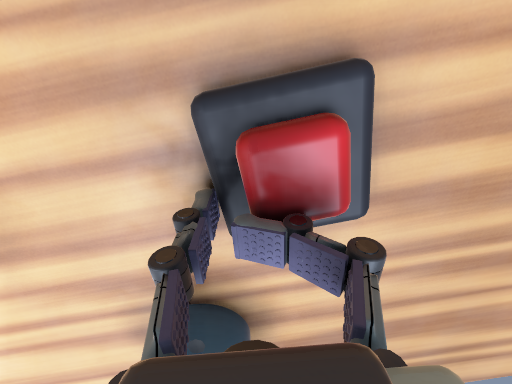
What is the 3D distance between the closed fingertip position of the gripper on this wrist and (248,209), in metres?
0.004

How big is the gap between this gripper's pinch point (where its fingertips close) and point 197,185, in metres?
0.046

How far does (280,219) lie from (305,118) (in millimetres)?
54

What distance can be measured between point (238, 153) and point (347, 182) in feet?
0.191

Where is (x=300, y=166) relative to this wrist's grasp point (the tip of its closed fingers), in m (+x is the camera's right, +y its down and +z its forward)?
(0.024, -0.026, -0.031)

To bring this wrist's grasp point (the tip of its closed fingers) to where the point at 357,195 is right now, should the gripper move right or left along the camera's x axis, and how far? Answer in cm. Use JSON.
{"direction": "right", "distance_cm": 6.7}

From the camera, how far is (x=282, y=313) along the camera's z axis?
226 mm

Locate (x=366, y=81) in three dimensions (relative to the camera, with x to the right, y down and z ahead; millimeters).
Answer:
(55, -55, 111)

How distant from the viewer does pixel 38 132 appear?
135 millimetres

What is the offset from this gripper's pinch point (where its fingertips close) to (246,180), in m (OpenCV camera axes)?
(-0.002, -0.020, -0.025)

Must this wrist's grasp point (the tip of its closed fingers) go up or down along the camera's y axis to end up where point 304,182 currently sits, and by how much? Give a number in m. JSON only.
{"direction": "up", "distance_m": 0.019}

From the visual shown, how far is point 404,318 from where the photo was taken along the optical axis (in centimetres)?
23.9

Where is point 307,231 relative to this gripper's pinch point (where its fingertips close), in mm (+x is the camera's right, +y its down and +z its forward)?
(27, 5, -35)

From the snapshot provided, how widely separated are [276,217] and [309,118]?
53 millimetres

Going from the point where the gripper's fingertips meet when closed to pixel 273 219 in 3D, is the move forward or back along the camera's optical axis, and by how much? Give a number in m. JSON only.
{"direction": "back", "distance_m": 0.018}

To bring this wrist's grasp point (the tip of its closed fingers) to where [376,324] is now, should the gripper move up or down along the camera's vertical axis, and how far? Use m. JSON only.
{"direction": "down", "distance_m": 0.028}

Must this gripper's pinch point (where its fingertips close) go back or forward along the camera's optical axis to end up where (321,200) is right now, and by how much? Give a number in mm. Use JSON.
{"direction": "back", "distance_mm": 22}

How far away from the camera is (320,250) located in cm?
9.3

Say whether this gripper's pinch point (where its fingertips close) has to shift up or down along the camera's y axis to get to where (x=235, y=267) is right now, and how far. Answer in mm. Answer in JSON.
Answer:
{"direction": "down", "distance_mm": 52}

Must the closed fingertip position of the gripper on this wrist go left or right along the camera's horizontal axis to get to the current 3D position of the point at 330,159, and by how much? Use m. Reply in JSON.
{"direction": "right", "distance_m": 0.039}
